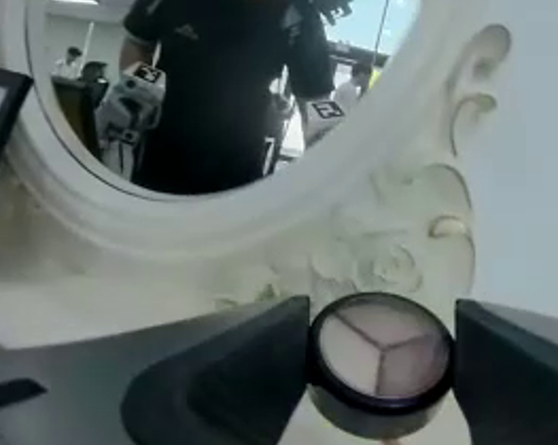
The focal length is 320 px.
Point (x=402, y=335) vs point (x=550, y=138), which is nearer the lens? Answer in a sentence.
The nearer one is point (x=402, y=335).
Check whether the distance from the camera to point (x=416, y=382) is below 18 centimeters. Answer yes or no.
yes
Quick one: depth of point (x=329, y=263)? Tell me briefly.
Close to 28.1 centimeters.
depth check: point (x=232, y=285) vs point (x=442, y=238), which is farther
Tell me briefly.
Probably point (x=232, y=285).
Checking: how far is point (x=346, y=414) from my camera right now? Tell me briefly.
9.2 centimeters.
Based on this photo, what's the distance between point (x=346, y=414) and point (x=416, y=382)? Tell me briefly.
Somewhere around 2.3 centimeters.
